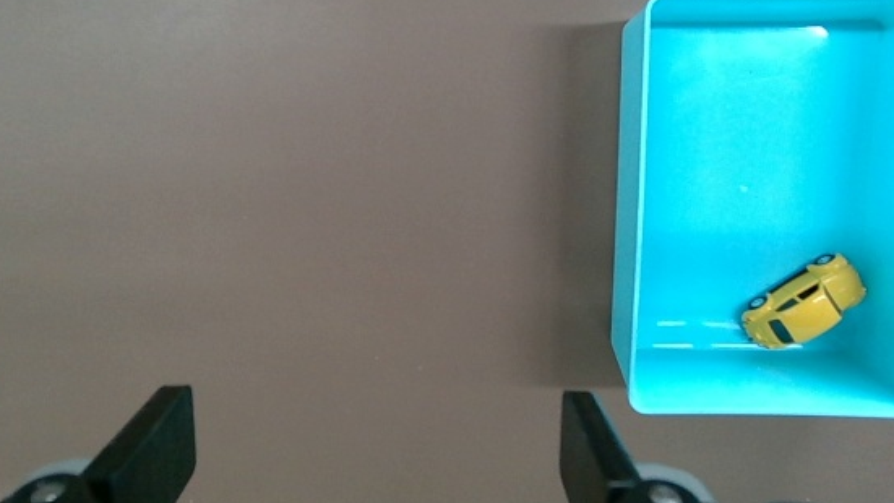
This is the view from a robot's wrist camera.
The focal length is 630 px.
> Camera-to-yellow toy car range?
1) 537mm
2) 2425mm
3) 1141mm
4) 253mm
1) 537mm
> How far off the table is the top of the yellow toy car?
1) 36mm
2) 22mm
1) 36mm
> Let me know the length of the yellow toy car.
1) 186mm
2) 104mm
2) 104mm
